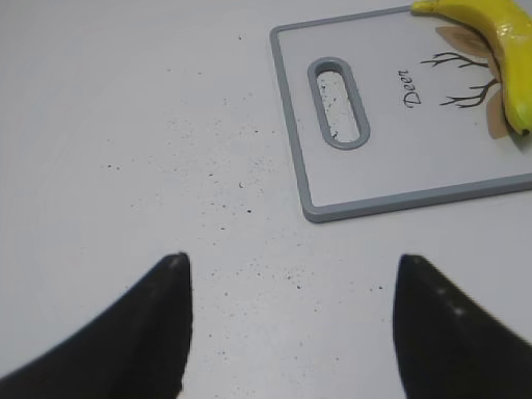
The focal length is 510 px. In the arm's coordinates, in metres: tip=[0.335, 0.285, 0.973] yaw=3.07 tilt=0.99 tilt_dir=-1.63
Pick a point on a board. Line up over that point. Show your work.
Board: at (301, 131)
Where the gripper would land: below the image
Gap right in the image ≈ 0.005 m
Gap up in the image ≈ 0.219 m
Image right, in the arm's axes = (cos(yaw), sin(yaw)) = (cos(3.07), sin(3.07)) = (-0.997, 0.072)
Image up, in the arm's axes = (-sin(yaw), cos(yaw)) = (-0.072, -0.997)
Move = gap right · image right + gap up · image up = 0.005 · (-0.997, 0.072) + 0.219 · (-0.072, -0.997) = (-0.021, -0.218) m
Goal = tip + move = (0.335, 0.285) + (-0.021, -0.218) = (0.314, 0.067) m
Length of the move = √((-0.021)² + (-0.218)²) = 0.219 m
Lined up before moving (within 0.02 m)? 0.219 ≥ 0.02, so no
